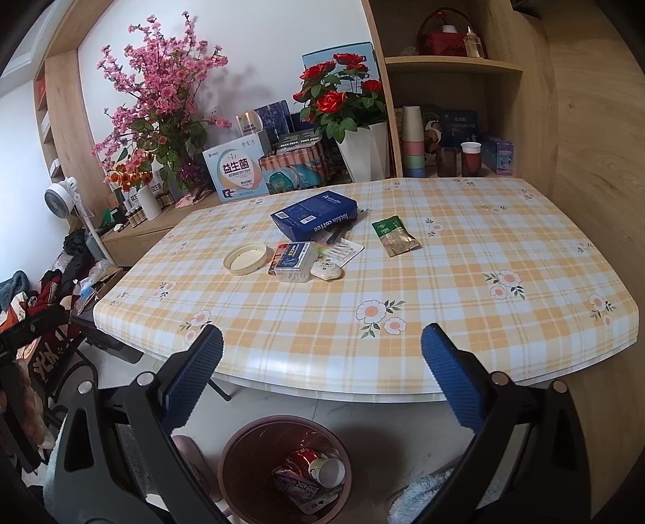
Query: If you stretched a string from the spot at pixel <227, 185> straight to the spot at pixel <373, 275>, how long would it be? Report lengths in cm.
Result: 79.1 centimeters.
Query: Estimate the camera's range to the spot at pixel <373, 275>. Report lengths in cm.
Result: 36.6 centimeters.
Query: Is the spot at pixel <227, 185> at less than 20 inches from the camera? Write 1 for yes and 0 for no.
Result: 0
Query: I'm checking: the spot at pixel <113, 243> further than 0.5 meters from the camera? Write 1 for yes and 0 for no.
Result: 1
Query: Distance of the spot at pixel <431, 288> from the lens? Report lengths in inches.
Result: 12.5 inches.
